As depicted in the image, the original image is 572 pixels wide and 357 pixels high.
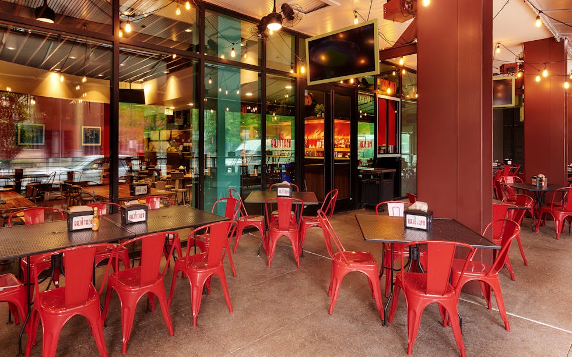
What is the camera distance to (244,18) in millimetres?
6269

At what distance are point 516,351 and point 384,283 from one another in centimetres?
146

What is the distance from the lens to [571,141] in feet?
38.3

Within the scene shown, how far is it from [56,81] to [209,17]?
265 cm

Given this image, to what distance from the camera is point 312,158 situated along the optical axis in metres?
8.23

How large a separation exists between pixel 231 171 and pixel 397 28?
4615 millimetres

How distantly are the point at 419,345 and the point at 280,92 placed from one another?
5353 millimetres

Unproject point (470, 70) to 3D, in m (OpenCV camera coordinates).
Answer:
(2.03, -1.20, 3.82)

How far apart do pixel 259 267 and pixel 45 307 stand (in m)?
2.64

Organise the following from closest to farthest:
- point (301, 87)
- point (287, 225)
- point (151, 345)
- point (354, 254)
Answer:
point (151, 345)
point (354, 254)
point (287, 225)
point (301, 87)

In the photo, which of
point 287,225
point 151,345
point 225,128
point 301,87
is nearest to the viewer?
point 151,345

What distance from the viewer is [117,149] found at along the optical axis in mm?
4755

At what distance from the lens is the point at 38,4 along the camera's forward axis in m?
4.03

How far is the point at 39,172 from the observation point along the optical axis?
4.55 m

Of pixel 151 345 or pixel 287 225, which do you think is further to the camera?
pixel 287 225

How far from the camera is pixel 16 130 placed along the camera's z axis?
416cm

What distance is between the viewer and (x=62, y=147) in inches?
191

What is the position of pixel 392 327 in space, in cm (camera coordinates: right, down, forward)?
(95, 134, 317)

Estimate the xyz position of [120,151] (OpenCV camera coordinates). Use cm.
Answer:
(-249, -42, 498)

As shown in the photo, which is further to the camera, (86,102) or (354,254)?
(86,102)

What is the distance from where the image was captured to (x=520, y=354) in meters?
2.81

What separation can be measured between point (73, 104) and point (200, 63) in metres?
2.08
